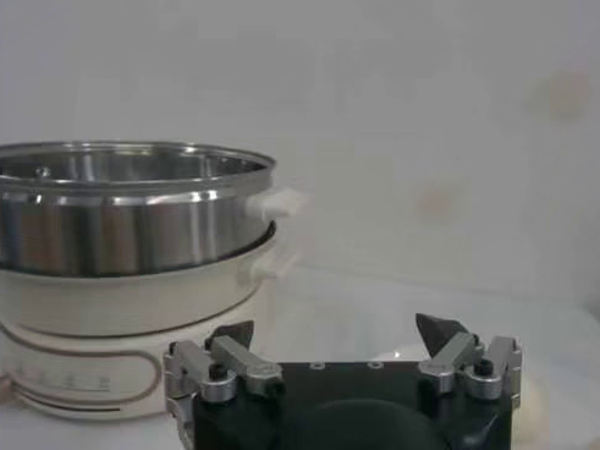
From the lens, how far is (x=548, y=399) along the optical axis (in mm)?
404

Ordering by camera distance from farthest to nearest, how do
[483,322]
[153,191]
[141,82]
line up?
[141,82], [483,322], [153,191]

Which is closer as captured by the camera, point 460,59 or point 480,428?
point 480,428

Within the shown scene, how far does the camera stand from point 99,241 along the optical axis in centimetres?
31.5

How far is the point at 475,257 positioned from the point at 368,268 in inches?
7.20

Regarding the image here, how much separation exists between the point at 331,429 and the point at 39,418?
37.1 cm

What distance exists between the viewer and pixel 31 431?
363 mm

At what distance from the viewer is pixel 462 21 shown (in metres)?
0.581

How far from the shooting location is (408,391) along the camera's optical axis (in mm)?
143

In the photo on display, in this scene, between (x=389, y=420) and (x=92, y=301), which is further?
(x=92, y=301)

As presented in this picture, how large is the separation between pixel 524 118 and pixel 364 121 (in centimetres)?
24.0

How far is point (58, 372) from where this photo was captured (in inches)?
13.76

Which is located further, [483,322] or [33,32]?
[33,32]

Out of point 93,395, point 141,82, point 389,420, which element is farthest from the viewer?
point 141,82

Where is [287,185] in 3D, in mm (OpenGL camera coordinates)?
(-21, 70, -719)

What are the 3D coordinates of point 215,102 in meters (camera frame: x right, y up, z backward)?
(-0.145, 0.212, -0.710)

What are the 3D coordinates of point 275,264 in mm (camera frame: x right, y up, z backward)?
(-23, -39, -398)

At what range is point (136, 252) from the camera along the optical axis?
12.77 inches

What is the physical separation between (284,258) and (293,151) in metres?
0.327

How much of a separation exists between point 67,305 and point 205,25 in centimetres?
53.2

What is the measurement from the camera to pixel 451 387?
0.146 meters

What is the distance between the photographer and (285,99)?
68.0cm
